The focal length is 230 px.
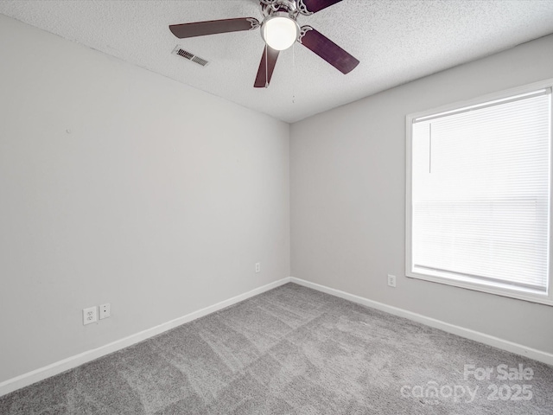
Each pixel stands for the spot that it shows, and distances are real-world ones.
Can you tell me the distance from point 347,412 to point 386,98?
2.83 m

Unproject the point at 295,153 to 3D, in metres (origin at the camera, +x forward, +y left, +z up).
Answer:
(3.55, -0.29, 0.84)

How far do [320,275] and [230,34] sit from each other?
2.88m

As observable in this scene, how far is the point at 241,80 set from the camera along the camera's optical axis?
7.64 feet

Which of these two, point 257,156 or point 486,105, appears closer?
point 486,105

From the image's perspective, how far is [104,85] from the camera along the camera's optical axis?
1.89 m

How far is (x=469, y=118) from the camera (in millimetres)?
2086

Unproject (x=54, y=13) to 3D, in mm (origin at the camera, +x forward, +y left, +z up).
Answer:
(1504, 1461, 1274)

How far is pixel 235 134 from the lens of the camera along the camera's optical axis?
2.86m

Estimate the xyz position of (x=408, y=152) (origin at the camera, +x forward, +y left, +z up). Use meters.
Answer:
(2.40, -1.38, 0.57)

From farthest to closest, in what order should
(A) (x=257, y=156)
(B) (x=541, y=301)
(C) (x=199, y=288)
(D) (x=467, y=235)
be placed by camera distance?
(A) (x=257, y=156), (C) (x=199, y=288), (D) (x=467, y=235), (B) (x=541, y=301)

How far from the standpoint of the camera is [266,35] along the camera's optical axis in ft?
4.16

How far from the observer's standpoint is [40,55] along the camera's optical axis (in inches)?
64.4

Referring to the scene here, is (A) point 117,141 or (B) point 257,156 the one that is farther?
(B) point 257,156

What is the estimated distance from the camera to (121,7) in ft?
4.80

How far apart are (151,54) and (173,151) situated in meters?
0.82

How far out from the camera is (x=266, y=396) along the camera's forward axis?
149 cm

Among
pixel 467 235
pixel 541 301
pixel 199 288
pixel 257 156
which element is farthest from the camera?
pixel 257 156

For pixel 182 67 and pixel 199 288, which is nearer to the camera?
pixel 182 67

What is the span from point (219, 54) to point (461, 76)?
2.17 m

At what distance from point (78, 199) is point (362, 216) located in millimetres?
2779

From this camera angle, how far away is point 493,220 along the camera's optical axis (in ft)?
6.52

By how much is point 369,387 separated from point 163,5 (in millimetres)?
2844
